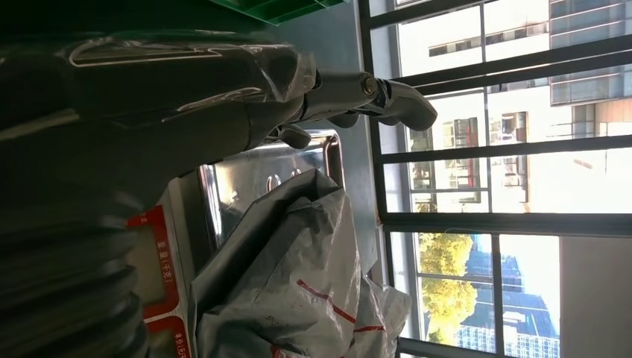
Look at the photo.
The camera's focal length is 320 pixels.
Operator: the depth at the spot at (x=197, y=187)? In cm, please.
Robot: about 20.4cm
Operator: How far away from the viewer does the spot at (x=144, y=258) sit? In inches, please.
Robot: about 7.5in
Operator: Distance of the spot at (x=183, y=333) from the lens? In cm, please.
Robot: about 20.5cm
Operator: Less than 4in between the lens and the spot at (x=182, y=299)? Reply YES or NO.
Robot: NO
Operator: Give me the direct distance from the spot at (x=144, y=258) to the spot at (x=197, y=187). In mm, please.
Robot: about 52mm
